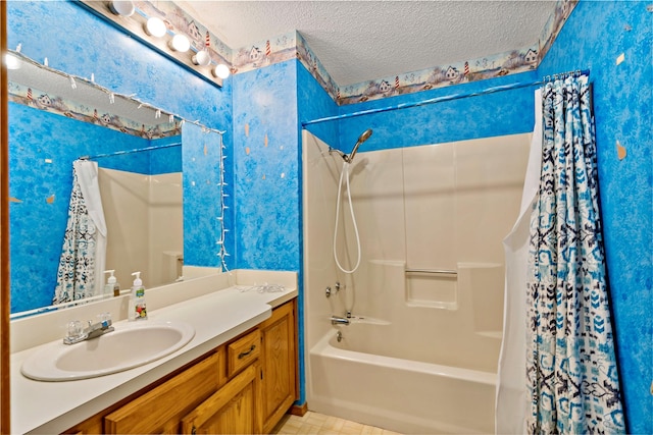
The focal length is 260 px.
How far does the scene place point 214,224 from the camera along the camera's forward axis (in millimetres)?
1852

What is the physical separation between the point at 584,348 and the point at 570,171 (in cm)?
70

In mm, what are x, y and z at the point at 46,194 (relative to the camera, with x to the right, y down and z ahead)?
(-1086, -91, 1027)

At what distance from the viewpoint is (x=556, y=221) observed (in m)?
1.12

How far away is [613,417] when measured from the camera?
3.00 ft

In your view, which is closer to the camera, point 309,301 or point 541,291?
point 541,291

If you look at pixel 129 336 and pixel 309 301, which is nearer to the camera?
pixel 129 336

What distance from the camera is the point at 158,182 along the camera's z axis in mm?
1476

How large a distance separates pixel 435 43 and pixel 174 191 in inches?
82.6

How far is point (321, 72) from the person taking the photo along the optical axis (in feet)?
7.35

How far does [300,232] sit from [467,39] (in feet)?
6.12

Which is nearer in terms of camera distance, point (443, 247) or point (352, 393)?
point (352, 393)

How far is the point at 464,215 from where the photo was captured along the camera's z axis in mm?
2129

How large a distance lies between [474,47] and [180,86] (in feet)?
7.05

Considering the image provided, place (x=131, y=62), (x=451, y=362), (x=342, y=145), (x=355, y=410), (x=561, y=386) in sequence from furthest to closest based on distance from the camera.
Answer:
(x=342, y=145) > (x=451, y=362) > (x=355, y=410) > (x=131, y=62) > (x=561, y=386)

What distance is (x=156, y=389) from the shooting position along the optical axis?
2.72 ft

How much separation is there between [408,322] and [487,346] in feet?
1.88

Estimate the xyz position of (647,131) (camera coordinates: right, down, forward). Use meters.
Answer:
(0.98, -0.26, 0.81)

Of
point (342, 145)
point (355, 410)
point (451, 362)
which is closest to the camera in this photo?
point (355, 410)

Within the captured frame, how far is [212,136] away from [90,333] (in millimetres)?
1339

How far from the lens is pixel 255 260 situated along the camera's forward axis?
1894 millimetres

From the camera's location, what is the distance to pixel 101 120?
1.22 m

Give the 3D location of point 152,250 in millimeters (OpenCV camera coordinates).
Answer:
(-940, 176, 1432)
